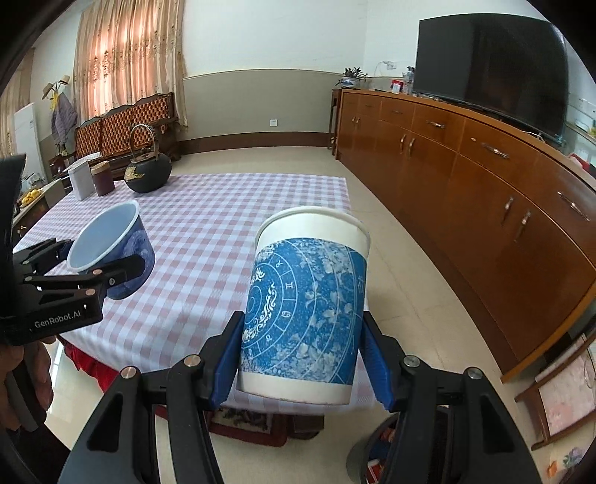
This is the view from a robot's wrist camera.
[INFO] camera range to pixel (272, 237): 10.6 centimetres.
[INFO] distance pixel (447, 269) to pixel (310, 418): 90.2 centimetres.
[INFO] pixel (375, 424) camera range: 48.8 centimetres.
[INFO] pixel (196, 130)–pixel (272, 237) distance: 283.7 centimetres.
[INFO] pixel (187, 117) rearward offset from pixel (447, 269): 115.7 centimetres.
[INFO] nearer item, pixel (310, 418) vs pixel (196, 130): Pixel (310, 418).
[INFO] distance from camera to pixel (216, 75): 180.0 centimetres.
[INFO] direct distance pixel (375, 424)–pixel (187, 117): 302.9 centimetres.
